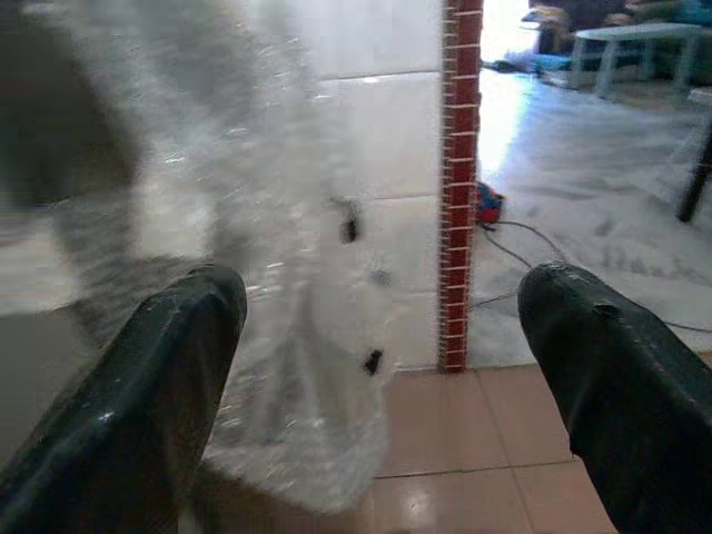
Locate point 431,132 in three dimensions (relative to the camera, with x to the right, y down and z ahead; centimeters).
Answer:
(12.3, -23.0, 79.0)

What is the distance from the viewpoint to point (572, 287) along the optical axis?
0.085m

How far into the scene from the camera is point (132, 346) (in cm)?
6.5

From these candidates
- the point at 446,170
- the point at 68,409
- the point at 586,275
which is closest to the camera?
the point at 68,409

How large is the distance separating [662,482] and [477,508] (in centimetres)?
91.9

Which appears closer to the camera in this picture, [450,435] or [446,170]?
[446,170]

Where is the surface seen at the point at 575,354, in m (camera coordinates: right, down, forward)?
(0.038, 0.015, 0.079)

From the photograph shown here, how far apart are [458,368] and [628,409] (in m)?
1.072

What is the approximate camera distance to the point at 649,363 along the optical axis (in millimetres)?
64

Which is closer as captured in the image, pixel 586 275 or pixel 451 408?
pixel 586 275

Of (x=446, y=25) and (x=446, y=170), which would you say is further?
(x=446, y=170)

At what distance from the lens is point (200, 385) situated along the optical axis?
7.5 centimetres

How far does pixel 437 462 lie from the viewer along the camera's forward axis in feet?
3.038

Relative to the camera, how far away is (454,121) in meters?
0.784

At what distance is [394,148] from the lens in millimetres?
799

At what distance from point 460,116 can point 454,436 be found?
2.131 feet

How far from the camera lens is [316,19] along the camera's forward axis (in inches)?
25.99

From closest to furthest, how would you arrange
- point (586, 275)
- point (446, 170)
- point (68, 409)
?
point (68, 409), point (586, 275), point (446, 170)

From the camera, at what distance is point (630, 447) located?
0.066m

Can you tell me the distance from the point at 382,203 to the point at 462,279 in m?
0.253

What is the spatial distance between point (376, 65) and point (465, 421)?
0.743 m

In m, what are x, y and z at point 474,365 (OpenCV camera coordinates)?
(0.279, 0.244, 1.110)
